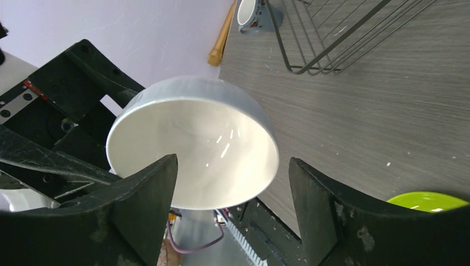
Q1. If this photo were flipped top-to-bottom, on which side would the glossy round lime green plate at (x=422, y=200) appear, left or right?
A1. Right

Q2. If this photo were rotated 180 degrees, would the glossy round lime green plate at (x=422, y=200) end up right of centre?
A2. No

